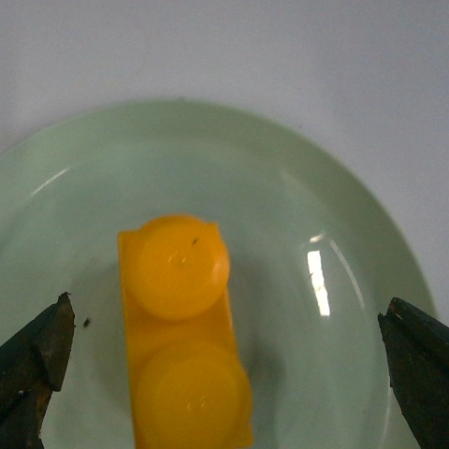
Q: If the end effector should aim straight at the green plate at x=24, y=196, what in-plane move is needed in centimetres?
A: 7.1 to the left and 1.1 up
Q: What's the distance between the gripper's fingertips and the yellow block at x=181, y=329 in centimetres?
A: 1.5
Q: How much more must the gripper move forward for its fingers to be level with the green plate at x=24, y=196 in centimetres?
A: 5.4
